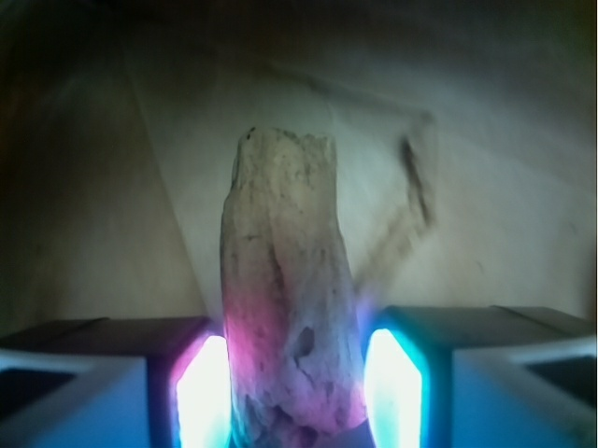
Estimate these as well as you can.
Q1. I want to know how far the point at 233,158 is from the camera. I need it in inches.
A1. 2.8 inches

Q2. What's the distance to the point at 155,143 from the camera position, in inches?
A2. 2.8 inches

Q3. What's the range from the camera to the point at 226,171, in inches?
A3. 2.8 inches

